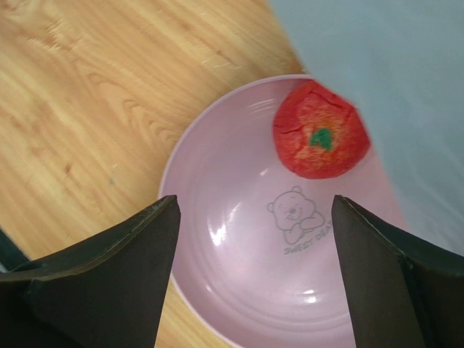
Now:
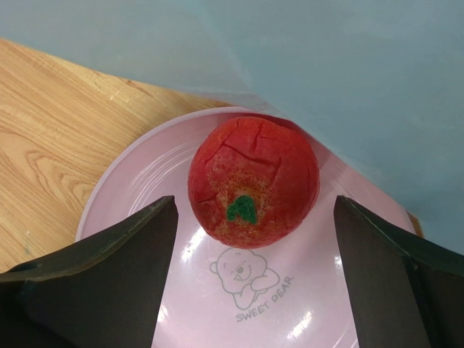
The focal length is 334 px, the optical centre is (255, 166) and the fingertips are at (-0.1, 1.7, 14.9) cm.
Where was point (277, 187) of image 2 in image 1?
[348, 126]
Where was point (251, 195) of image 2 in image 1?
[329, 129]
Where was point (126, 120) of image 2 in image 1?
[212, 82]
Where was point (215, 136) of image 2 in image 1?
[301, 89]
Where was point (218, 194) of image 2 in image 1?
[304, 126]
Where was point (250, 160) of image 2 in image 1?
[331, 104]
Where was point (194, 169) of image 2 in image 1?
[284, 109]
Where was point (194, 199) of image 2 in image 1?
[279, 132]
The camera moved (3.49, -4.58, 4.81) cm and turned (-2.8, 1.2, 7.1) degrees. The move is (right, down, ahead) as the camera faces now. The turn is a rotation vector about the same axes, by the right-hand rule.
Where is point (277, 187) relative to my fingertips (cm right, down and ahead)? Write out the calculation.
In image 1: (348, 126)
Lens distortion: small
Without the rotation = (348, 126) rotated by (2.8, -1.2, -7.1) degrees = (335, 99)
Parallax in y = 99 − 187 = -88 px
Pixels from centre = 99 − 166 = -67 px
Depth = (focal length × move down − pixels from centre × move ahead) / parallax = (334 × (-4.58) − (-67) × 4.81) / (-88) = (-1529.72 − (-322.27)) / (-88) = -1207.45 / (-88) = 13.7 cm
Right of the camera = (x − centre x) × depth / focal length = (277 − 255) × 13.7 / 334 = 0.9 cm
Down from the camera = (y − centre y) × depth / focal length = (187 − 166) × 13.7 / 334 = 0.9 cm
From the fingertips = (right, down, depth) − fingertips = (0.9, 0.9, 13.7) − (-0.1, 1.7, 14.9) = (1.0, -0.8, -1.2) cm
If I closed now, would that point be between the fingertips? maybe
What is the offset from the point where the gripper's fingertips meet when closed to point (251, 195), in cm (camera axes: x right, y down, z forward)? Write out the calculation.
In image 1: (329, 129)
Lens distortion: small
Without the rotation = (329, 129) rotated by (2.8, -1.2, -7.1) degrees = (316, 104)
Parallax in y = 104 − 195 = -91 px
Pixels from centre = 104 − 166 = -62 px
Depth = (focal length × move down − pixels from centre × move ahead) / parallax = (334 × (-4.58) − (-62) × 4.81) / (-91) = (-1529.72 − (-298.22)) / (-91) = -1231.5 / (-91) = 13.5 cm
Right of the camera = (x − centre x) × depth / focal length = (251 − 255) × 13.5 / 334 = -0.2 cm
Down from the camera = (y − centre y) × depth / focal length = (195 − 166) × 13.5 / 334 = 1.2 cm
From the fingertips = (right, down, depth) − fingertips = (-0.2, 1.2, 13.5) − (-0.1, 1.7, 14.9) = (-0.1, -0.5, -1.4) cm
If I closed now, would that point be between the fingertips? maybe
